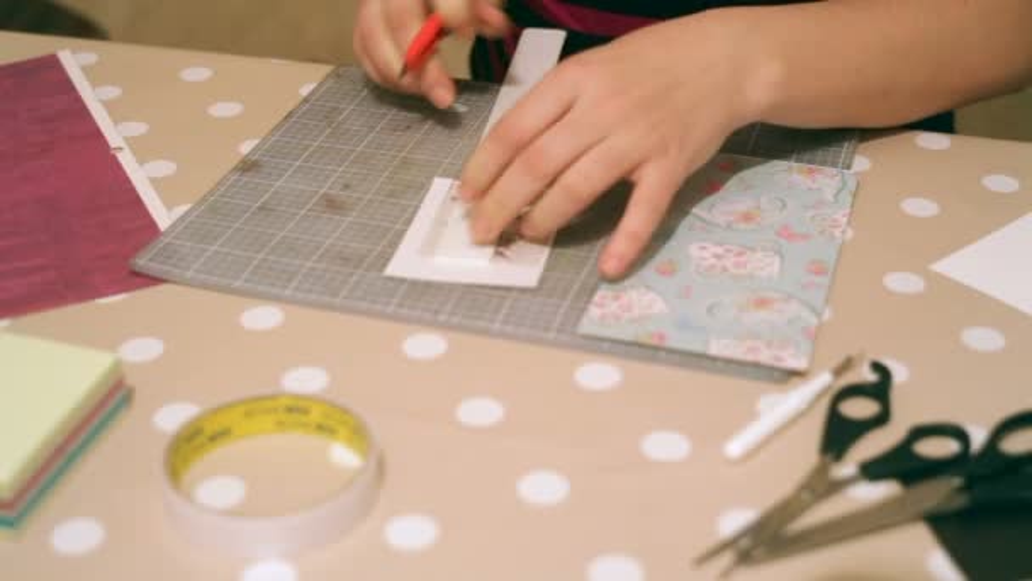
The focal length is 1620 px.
- Estimate the distance that separates the surface at (800, 102) and the gray cutting mat seen at (369, 206). In m, please. Number only.
= 0.230
- Can you estimate how far the blue floral fabric piece seen at (735, 264) is from the clear tape roll seen at (275, 525) (m)? Number only.
= 0.265
- Please give distance of the surface at (527, 152) from the white pen seen at (785, 411). In m, please. Number only.
= 0.188
